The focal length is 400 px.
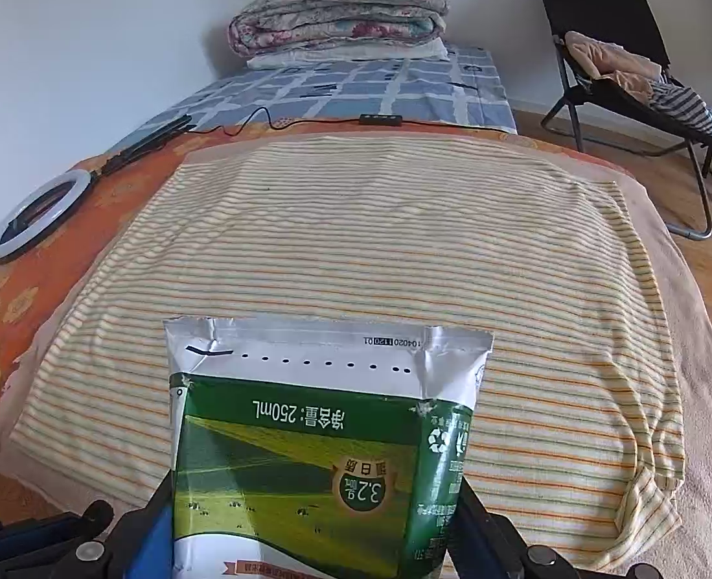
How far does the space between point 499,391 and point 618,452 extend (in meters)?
0.094

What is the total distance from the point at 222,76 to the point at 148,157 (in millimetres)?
929

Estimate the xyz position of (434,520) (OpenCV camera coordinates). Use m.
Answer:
(0.020, 0.052, 0.080)

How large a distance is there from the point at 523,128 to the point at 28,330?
66.32 inches

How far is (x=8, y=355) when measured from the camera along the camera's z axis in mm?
325

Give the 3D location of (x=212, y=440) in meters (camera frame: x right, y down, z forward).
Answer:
(-0.036, 0.037, 0.091)

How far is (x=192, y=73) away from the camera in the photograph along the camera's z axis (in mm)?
1196

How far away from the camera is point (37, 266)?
45.5cm

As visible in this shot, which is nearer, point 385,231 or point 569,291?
point 569,291

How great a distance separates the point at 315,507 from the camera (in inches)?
3.25

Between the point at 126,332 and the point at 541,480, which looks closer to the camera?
the point at 541,480

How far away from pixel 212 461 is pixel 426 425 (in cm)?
5.4

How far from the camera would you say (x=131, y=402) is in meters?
0.254

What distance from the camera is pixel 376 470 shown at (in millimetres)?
85

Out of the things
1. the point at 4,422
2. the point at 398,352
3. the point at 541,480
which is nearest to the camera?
the point at 398,352

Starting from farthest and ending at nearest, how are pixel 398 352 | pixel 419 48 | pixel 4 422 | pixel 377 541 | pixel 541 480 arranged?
pixel 419 48 > pixel 4 422 > pixel 541 480 > pixel 398 352 > pixel 377 541

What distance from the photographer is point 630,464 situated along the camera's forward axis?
19.4 centimetres

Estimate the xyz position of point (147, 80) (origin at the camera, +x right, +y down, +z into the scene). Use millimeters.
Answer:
(-605, -687, 996)

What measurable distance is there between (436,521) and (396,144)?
0.475 meters

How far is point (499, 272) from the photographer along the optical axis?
32.1 centimetres

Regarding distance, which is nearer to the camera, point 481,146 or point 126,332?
point 126,332

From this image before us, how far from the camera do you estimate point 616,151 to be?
1.330 meters

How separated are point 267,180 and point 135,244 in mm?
171
